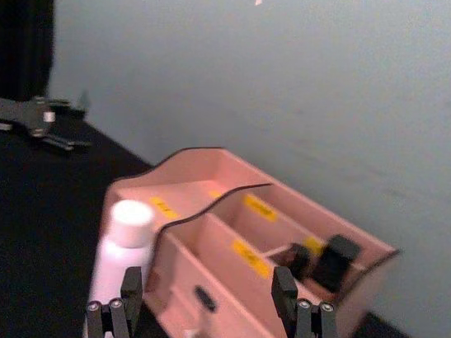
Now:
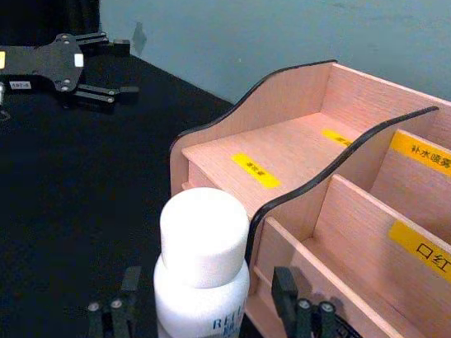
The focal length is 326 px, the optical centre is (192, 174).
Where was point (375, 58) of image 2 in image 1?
[250, 151]
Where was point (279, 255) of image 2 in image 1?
[171, 254]
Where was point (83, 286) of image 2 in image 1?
[27, 278]
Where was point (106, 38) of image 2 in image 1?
[69, 104]
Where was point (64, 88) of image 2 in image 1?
[36, 135]
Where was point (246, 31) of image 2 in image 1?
[171, 116]
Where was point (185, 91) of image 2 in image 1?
[117, 151]
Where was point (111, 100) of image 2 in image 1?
[69, 148]
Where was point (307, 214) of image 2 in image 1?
[192, 237]
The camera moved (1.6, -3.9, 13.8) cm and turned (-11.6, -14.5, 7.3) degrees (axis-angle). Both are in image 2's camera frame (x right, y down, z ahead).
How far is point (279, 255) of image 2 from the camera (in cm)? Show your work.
Same point in image 1: (171, 254)
Lens distortion: small
With the camera's turn undone = (171, 254) rotated by (11.6, 14.5, -7.3) degrees = (260, 184)
Parallax in y = 184 - 255 = -71 px
Pixels from centre = 184 - 174 = 10 px
Depth = (focal length · move down - pixels from centre · move ahead) / parallax = (326 · (-3.9) - 10 · 13.8) / (-71) = (-1271.4 - 138) / (-71) = -1409.4 / (-71) = 19.9 cm
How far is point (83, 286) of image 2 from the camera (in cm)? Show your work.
Same point in image 1: (27, 278)
Lens distortion: small
With the camera's turn undone = (27, 278) rotated by (11.6, 14.5, -7.3) degrees = (134, 216)
Parallax in y = 216 - 286 = -70 px
Pixels from centre = 216 - 174 = 42 px
Depth = (focal length · move down - pixels from centre · move ahead) / parallax = (326 · (-3.9) - 42 · 13.8) / (-70) = (-1271.4 - 579.6) / (-70) = -1851 / (-70) = 26.4 cm
